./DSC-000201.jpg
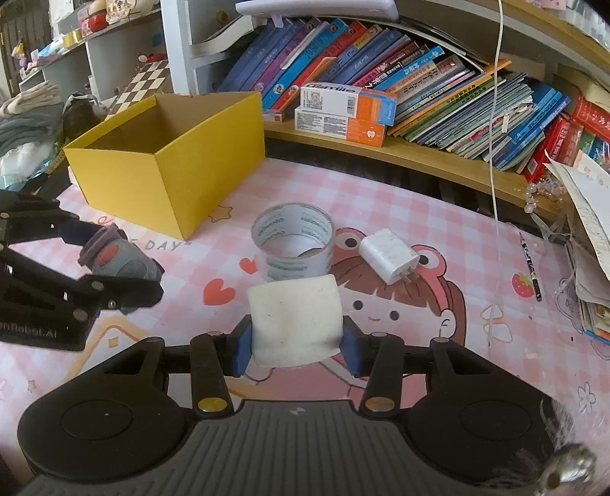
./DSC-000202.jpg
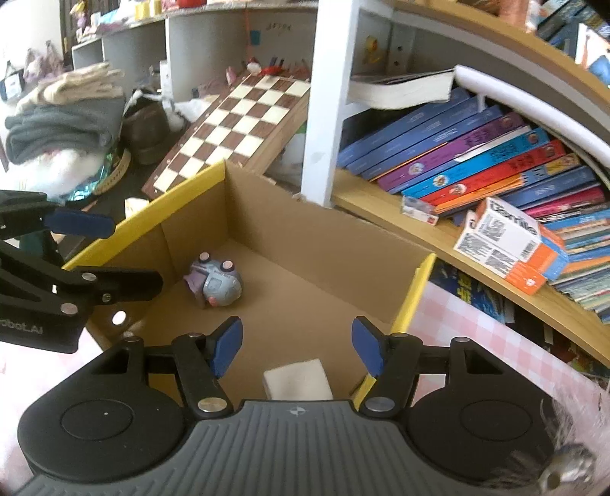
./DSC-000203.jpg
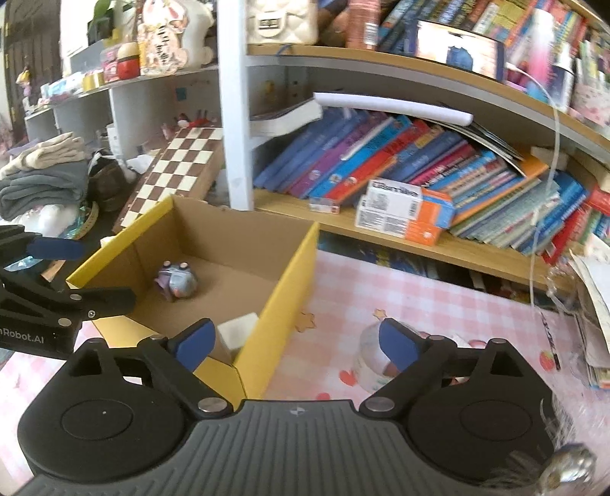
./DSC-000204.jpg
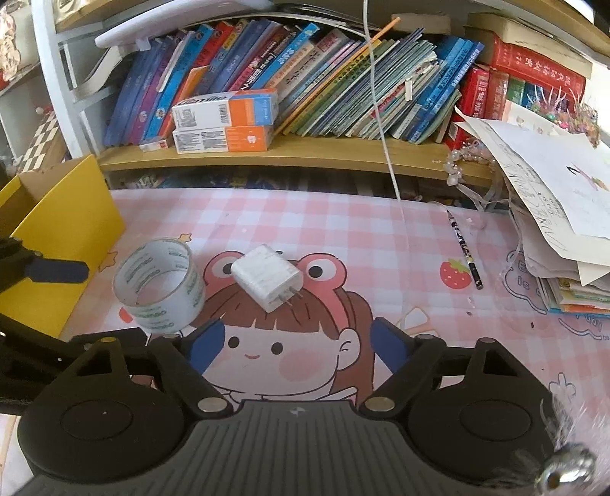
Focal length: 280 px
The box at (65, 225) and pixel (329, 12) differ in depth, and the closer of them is the box at (65, 225).
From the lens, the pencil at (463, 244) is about 11.1 in away.
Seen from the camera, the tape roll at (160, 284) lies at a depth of 10.6 in.
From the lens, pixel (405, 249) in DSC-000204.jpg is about 11.3 in away.
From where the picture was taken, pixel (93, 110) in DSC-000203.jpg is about 29.5 in away.
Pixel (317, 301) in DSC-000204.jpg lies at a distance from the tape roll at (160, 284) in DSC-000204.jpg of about 6.3 in.
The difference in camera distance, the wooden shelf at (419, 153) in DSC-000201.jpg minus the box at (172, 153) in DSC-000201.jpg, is 5.6 in.
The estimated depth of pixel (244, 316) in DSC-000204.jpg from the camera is 9.5 in.
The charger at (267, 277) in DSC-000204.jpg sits 9.3 in from the camera.
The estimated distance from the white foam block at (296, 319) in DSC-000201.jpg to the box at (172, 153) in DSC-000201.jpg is 8.7 in.
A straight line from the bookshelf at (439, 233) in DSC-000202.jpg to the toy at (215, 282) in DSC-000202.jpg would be 11.6 in long.
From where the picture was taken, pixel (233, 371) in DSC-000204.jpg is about 8.1 in away.
